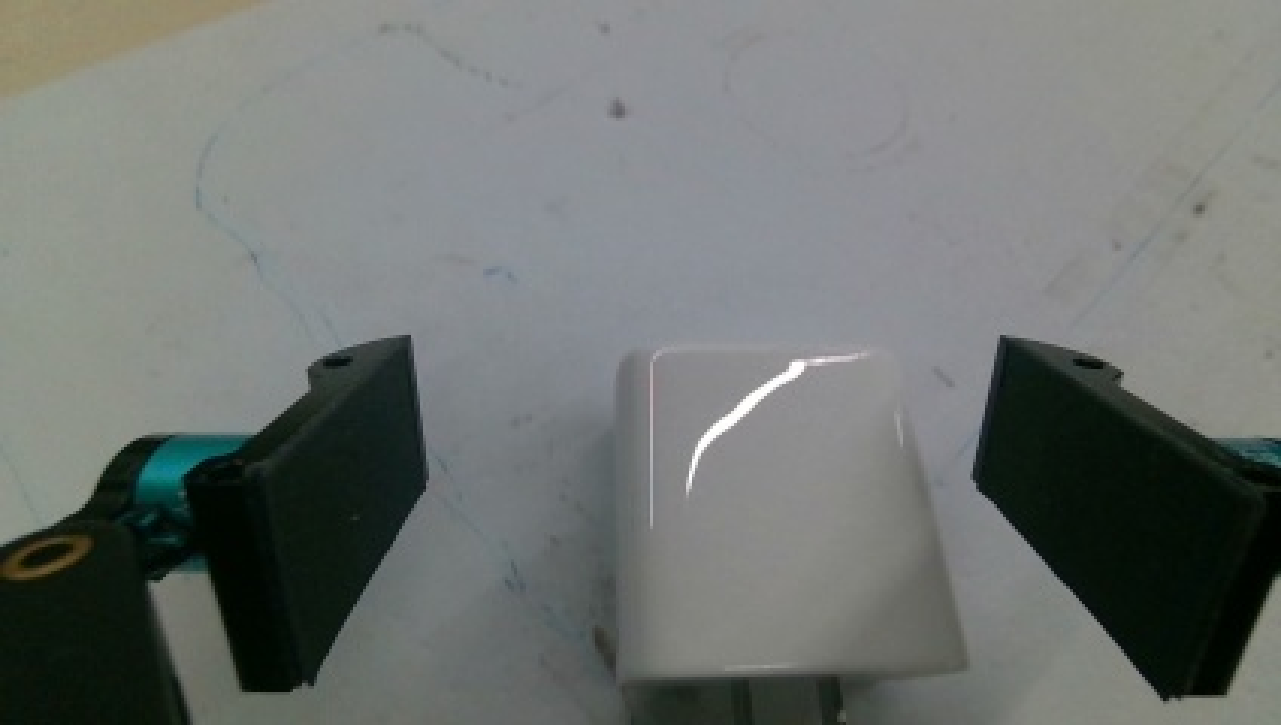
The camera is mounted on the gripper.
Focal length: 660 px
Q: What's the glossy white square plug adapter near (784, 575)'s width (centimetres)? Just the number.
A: 4.4
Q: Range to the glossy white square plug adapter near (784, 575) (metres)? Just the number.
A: 0.088
